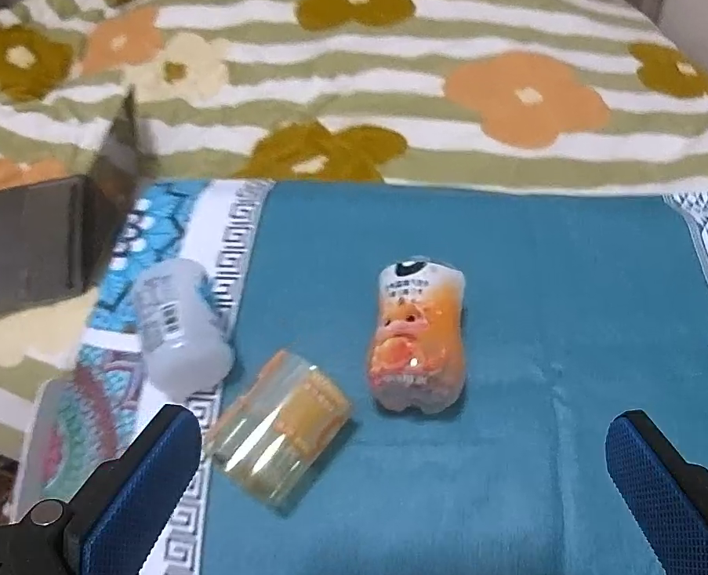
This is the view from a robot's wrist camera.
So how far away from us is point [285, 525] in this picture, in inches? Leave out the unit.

10.8

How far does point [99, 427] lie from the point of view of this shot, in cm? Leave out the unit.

31.2

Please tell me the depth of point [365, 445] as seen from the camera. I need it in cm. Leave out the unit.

29.9

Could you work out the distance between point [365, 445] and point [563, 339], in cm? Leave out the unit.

16.0

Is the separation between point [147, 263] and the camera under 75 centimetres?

yep

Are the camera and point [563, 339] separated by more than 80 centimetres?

nope

